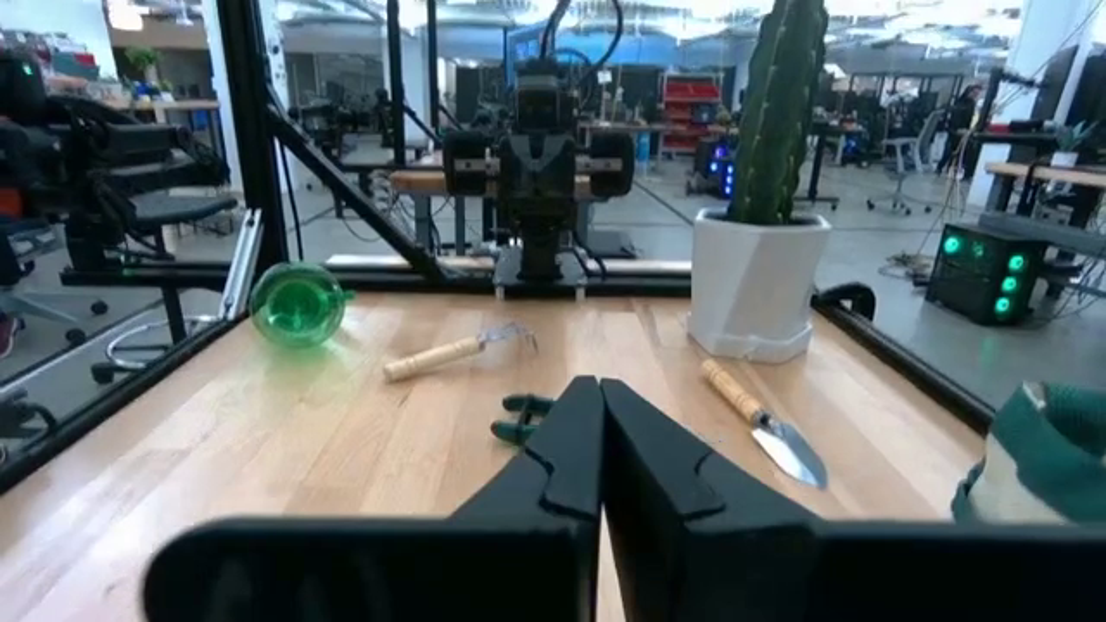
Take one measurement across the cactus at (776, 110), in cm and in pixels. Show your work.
Actual size ≈ 6.2 cm
Endpoints: (745, 105), (811, 116)
Apparent size = √((811 - 745)² + (116 - 105)²) = 67 px
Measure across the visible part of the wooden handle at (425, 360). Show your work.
Actual size ≈ 9.5 cm
Endpoints: (384, 375), (479, 342)
Apparent size = √((479 - 384)² + (375 - 342)²) = 101 px
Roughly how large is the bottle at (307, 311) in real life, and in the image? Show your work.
Actual size ≈ 8.6 cm
Endpoints: (261, 280), (336, 330)
Apparent size = √((336 - 261)² + (330 - 280)²) = 90 px
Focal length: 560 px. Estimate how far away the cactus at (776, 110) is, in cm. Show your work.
Depth = focal length · actual size / apparent size = 560 · 6.2 / 67 = 51.8 cm
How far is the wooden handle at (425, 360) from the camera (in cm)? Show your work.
Depth = focal length · actual size / apparent size = 560 · 9.5 / 101 = 52.7 cm
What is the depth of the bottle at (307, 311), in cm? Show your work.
Depth = focal length · actual size / apparent size = 560 · 8.6 / 90 = 53.5 cm
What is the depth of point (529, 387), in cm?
51.7
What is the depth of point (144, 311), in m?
2.840
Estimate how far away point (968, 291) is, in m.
3.280
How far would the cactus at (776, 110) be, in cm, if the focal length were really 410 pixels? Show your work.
Depth = focal length · actual size / apparent size = 410 · 6.2 / 67 = 37.9 cm
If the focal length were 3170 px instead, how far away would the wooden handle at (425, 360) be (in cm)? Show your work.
Depth = focal length · actual size / apparent size = 3170 · 9.5 / 101 = 298.2 cm
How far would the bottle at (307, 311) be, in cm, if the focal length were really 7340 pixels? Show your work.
Depth = focal length · actual size / apparent size = 7340 · 8.6 / 90 = 701.4 cm
